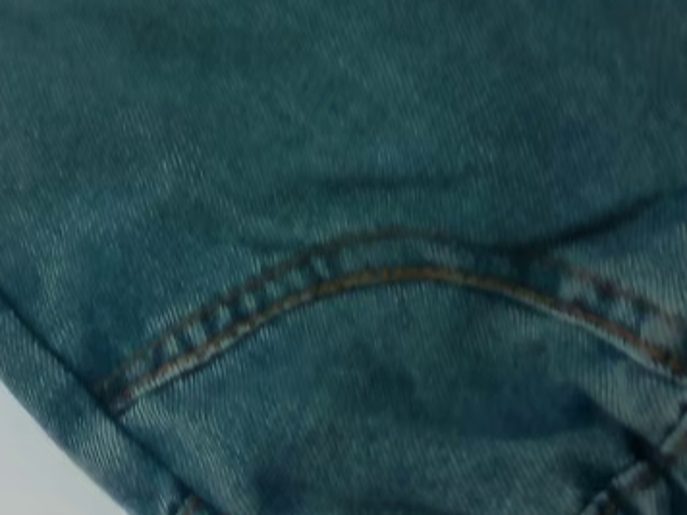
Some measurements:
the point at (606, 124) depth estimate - 8.7 in.
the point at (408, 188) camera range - 8.9 in.
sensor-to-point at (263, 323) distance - 8.9 in.
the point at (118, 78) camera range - 9.6 in.
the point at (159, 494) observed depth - 8.8 in.
